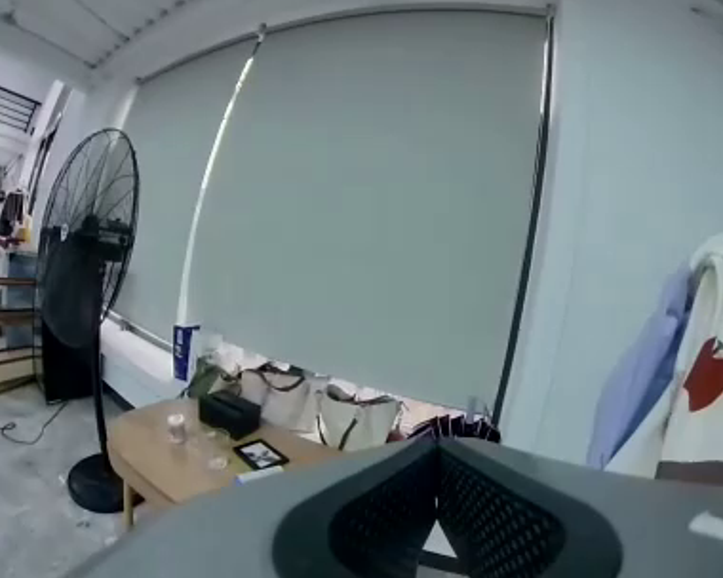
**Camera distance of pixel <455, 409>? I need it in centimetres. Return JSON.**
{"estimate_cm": 98.3}

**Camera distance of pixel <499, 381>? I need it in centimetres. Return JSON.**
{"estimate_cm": 91.7}

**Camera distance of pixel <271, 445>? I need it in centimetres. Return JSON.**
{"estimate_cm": 92.1}

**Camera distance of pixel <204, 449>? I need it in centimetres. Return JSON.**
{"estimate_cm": 82.9}

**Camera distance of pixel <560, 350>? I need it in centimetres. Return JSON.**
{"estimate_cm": 72.5}

